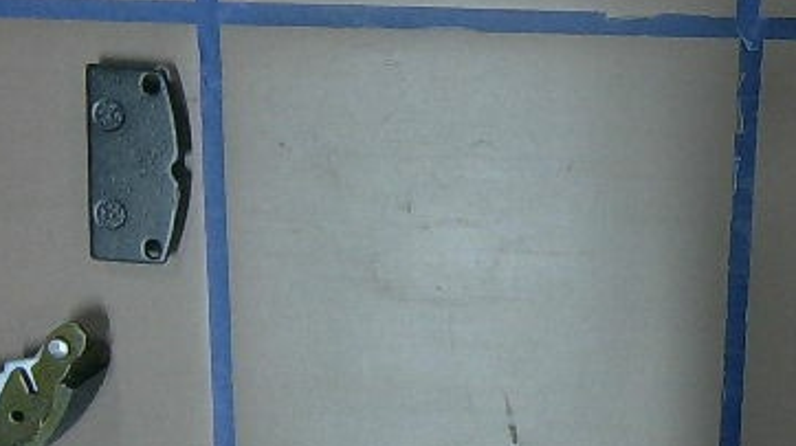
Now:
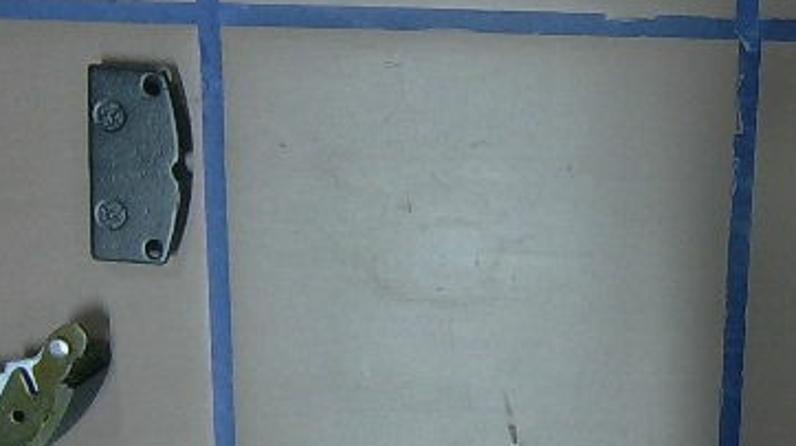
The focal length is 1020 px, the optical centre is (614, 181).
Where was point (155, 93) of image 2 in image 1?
[153, 92]
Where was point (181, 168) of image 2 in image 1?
[180, 167]
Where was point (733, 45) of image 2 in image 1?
[734, 43]
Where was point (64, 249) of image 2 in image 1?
[63, 248]
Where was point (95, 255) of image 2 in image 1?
[94, 255]
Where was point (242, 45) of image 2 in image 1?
[241, 43]
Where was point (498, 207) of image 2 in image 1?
[498, 207]
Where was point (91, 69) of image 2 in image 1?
[89, 68]
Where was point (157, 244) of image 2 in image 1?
[156, 244]
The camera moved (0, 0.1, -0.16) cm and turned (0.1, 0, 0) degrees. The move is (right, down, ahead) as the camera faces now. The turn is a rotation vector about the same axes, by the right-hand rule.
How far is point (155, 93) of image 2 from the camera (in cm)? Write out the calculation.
In image 1: (153, 92)
Lens distortion: small
With the camera's turn undone = (153, 92) rotated by (-0.1, 0, 0) degrees = (153, 94)
Parallax in x = 153 − 155 = -2 px, too small to triangulate
Depth ≈ 45.4 cm
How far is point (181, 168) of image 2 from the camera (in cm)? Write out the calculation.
In image 1: (180, 167)
Lens distortion: small
With the camera's turn undone = (180, 167) rotated by (-0.1, 0, 0) degrees = (180, 169)
Parallax in x = 180 − 181 = -1 px, too small to triangulate
Depth ≈ 46.2 cm
